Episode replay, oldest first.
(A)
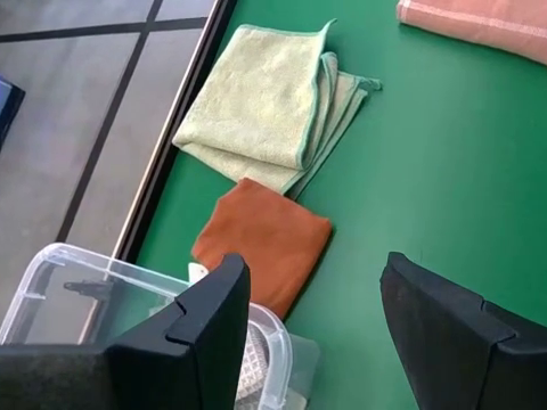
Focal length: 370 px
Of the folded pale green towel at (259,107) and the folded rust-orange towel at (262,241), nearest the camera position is the folded rust-orange towel.
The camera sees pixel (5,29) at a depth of 120.1 in.
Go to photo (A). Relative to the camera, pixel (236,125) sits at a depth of 18.2 in.
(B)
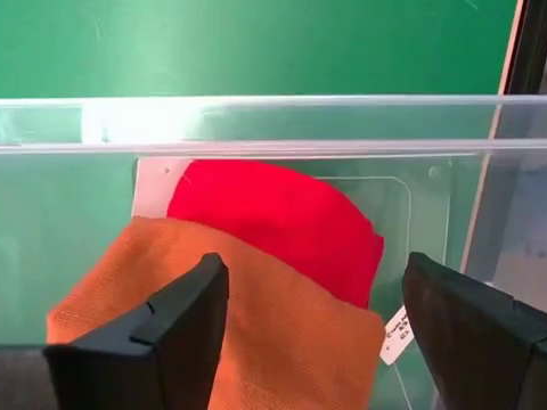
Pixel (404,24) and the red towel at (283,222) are 5.7 in apart.
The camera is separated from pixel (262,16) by 8.8 in.
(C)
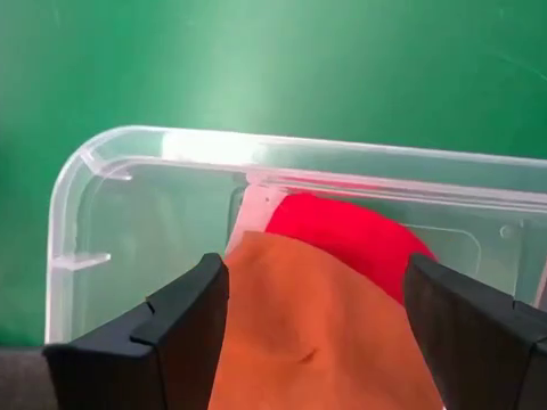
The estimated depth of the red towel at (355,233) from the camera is 9.0 in.
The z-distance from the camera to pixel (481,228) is 10.3 in.
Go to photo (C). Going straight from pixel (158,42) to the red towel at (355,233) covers 8.0 in.
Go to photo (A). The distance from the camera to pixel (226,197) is 15.3 in.
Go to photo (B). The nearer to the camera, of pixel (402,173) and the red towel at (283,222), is the red towel at (283,222).
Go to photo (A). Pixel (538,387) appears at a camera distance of 1.9 in.
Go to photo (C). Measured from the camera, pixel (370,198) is 10.4 in away.
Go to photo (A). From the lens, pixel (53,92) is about 96.0 in away.
